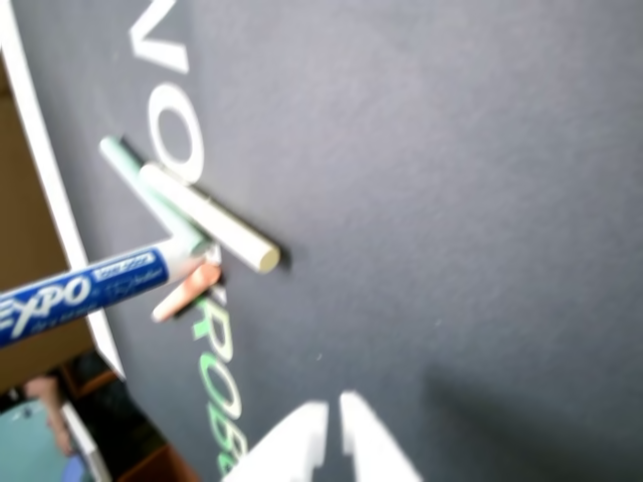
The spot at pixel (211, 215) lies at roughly 12.8 cm from the camera.
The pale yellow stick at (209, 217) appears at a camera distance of 12.8 cm.
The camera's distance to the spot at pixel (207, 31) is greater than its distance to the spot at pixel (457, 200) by 3.3 cm.
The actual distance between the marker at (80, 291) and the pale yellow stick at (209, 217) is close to 5.3 cm.
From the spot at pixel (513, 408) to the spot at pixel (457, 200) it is 5.1 cm.
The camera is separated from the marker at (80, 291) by 12.6 cm.
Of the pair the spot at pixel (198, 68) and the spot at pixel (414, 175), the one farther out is the spot at pixel (198, 68).
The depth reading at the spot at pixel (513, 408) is 8.1 cm.
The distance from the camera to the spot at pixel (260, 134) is 10.7 cm.
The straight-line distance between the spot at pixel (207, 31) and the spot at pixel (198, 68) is 1.3 cm.
